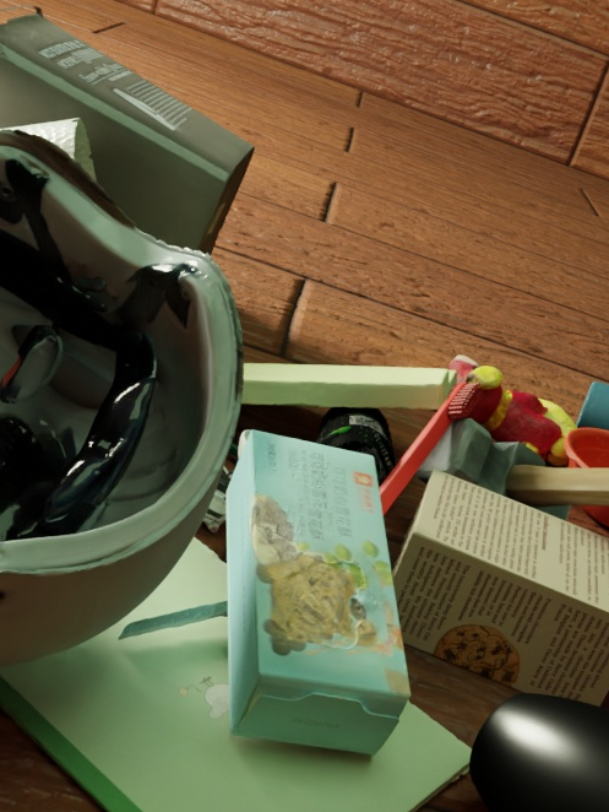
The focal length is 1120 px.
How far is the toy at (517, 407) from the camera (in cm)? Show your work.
Endpoints: (448, 364), (576, 427)
Actual size ≈ 12.1 cm
Size in pixels = √((576 - 448)² + (427 - 364)²) = 143 px
Distance = focal length × actual size / size in pixels = 1120 × 12.1 / 143 = 94.8 cm
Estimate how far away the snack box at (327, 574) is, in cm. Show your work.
Endpoints: (311, 441), (319, 747)
Actual size ≈ 15.7 cm
Size in pixels = √((319 - 311)² + (747 - 441)²) = 306 px
Distance = focal length × actual size / size in pixels = 1120 × 15.7 / 306 = 57.5 cm
